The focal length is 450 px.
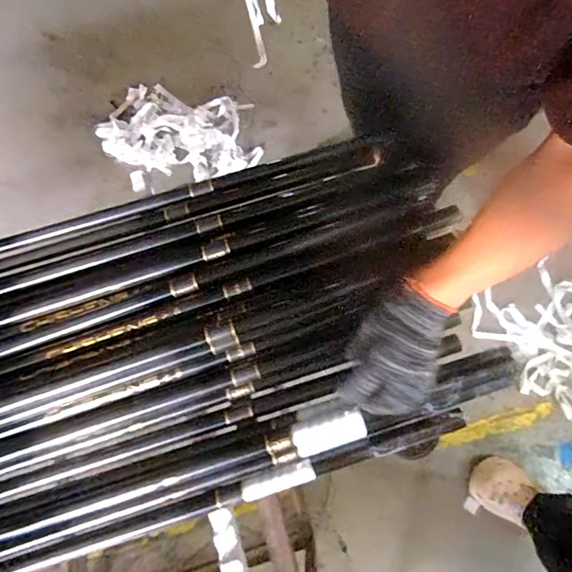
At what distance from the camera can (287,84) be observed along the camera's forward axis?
1.297m

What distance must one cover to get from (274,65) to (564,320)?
42.26 inches

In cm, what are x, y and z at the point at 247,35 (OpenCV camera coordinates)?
(-11.9, -78.1, 132.4)

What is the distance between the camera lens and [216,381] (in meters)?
0.572

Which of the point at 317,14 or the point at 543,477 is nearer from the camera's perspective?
the point at 543,477

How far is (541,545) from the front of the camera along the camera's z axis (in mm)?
955

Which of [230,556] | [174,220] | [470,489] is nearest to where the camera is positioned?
[230,556]

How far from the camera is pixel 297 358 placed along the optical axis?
0.566 metres

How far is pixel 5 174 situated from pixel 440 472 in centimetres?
145.4

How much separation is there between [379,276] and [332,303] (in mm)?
68

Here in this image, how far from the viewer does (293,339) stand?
0.566m

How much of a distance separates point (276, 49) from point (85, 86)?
61.0 cm

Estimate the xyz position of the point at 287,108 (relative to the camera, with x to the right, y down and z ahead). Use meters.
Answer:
(0.003, -0.532, 1.290)

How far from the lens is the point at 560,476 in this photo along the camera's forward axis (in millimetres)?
1090

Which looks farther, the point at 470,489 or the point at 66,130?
the point at 66,130

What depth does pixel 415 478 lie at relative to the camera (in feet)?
3.672

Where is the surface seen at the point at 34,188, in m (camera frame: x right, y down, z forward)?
(-0.742, -0.290, 1.305)

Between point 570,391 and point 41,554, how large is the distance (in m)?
1.126

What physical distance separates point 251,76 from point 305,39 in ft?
0.646

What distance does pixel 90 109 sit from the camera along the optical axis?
4.390ft

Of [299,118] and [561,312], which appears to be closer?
[561,312]

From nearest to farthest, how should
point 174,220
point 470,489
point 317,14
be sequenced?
point 174,220 → point 470,489 → point 317,14

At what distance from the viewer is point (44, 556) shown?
560mm
